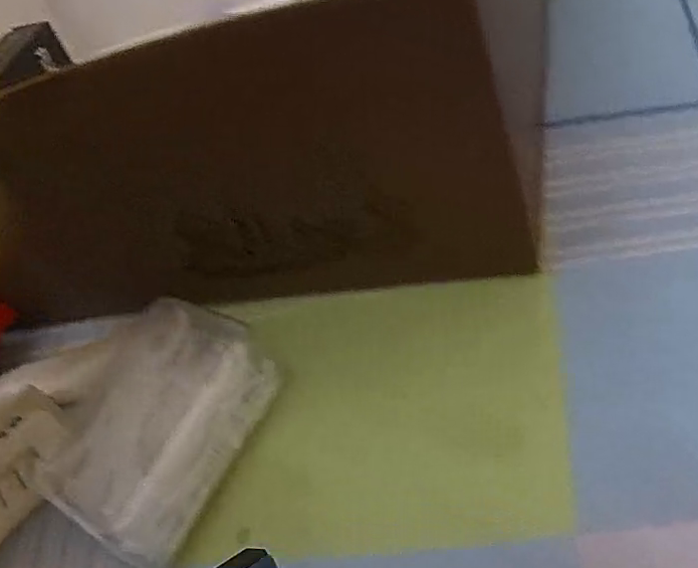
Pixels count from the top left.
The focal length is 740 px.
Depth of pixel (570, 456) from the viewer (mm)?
Approx. 205 mm.

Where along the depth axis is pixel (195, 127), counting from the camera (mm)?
Approx. 224 mm.

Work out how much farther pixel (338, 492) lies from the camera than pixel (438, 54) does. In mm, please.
Approx. 37 mm.

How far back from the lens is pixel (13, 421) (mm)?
Approx. 264 mm.

